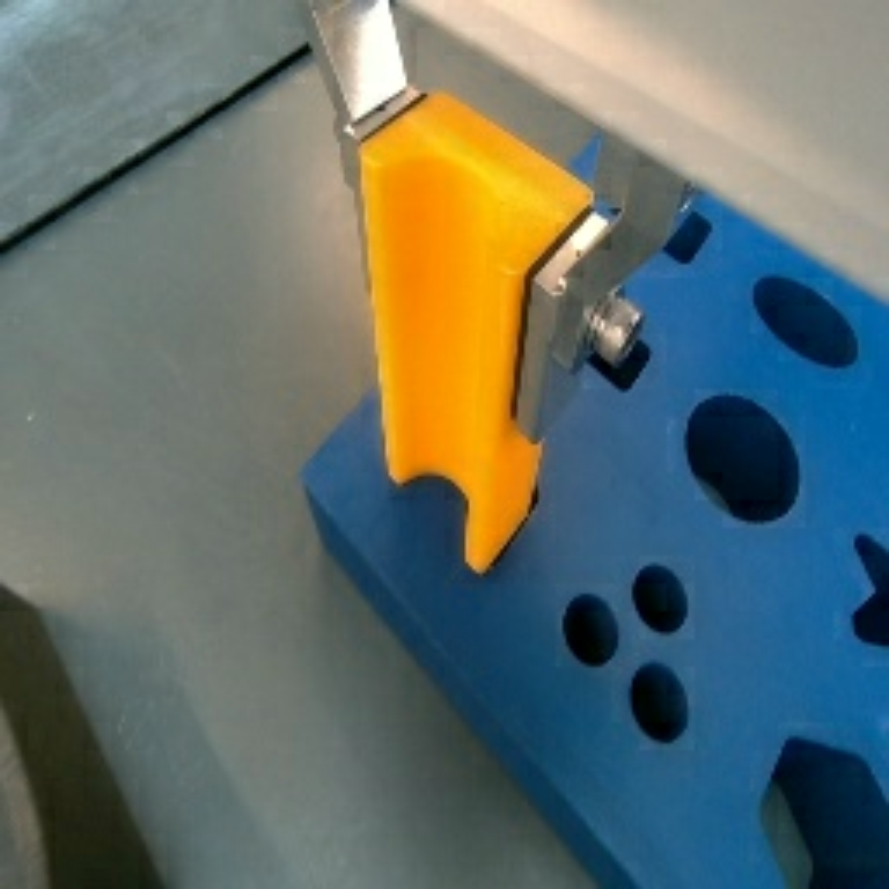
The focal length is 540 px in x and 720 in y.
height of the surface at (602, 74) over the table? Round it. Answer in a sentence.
Relative to the table, the height of the surface at (602, 74) is 0.19 m.
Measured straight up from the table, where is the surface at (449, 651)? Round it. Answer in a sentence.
Relative to the table, the height of the surface at (449, 651) is 0.05 m.
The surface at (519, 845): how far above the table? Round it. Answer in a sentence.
Relative to the table, the height of the surface at (519, 845) is 0.00 m.
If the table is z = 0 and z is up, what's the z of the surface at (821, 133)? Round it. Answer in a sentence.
The surface at (821, 133) is 0.19 m above the table.
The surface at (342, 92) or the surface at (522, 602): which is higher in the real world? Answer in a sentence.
The one that's higher is the surface at (342, 92).
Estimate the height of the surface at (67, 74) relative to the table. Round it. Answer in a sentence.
Relative to the table, the height of the surface at (67, 74) is 0.04 m.
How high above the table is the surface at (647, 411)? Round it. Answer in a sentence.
Relative to the table, the height of the surface at (647, 411) is 0.05 m.
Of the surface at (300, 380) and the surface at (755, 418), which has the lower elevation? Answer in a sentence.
The one that's lower is the surface at (300, 380).
